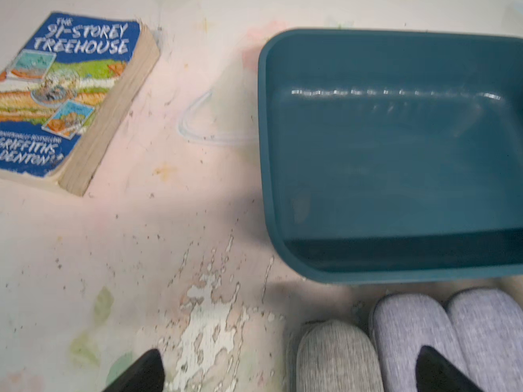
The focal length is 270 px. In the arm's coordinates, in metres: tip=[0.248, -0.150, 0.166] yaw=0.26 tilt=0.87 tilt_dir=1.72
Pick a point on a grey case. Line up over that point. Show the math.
Grey case: at (333, 374)
Going straight down, the gripper lands at: (268, 327)
Error right in the picture: about 0.039 m
Error up in the picture: about -0.024 m
Picture right, in the arm's axes = (cos(yaw), sin(yaw)) = (cos(0.26), sin(0.26)) = (0.966, 0.257)
Picture up, in the arm's axes = (-sin(yaw), cos(yaw)) = (-0.257, 0.966)
Move = error right * picture right + error up * picture up = 0.039 * (0.966, 0.257) + (-0.024) * (-0.257, 0.966) = (0.044, -0.013) m
Goal = tip + move = (0.248, -0.150) + (0.044, -0.013) = (0.292, -0.163) m
Distance to move = sqrt(0.044^2 + (-0.013)^2) = 0.046 m
Lined up before the move (within 0.02 m)? 0.046 >= 0.02, so no
